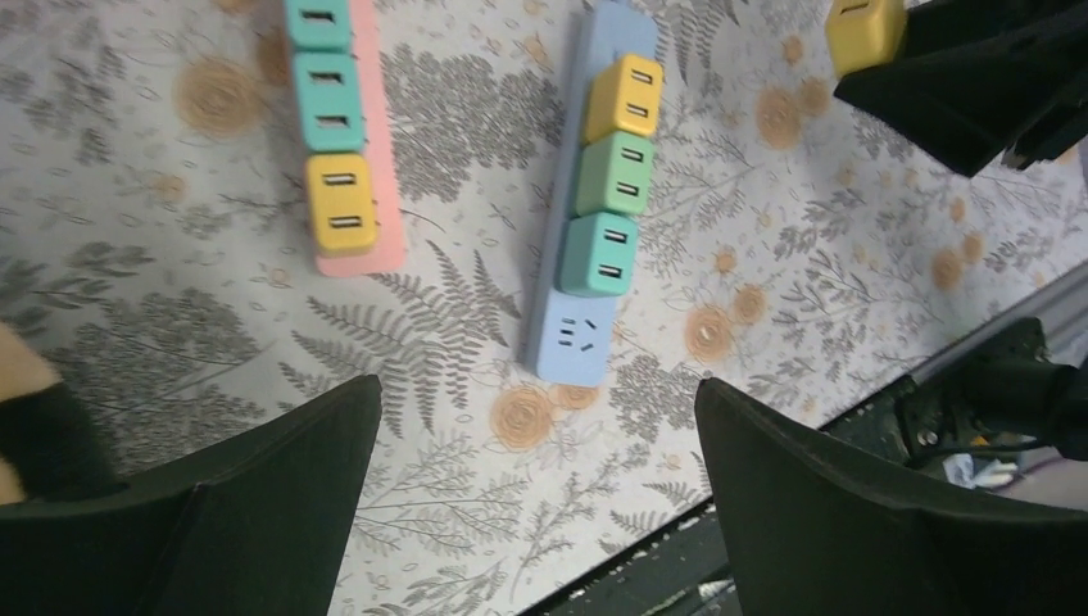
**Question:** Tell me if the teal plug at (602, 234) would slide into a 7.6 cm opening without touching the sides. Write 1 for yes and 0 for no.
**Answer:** 1

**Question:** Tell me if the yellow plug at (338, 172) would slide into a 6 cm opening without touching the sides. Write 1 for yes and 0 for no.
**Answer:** 1

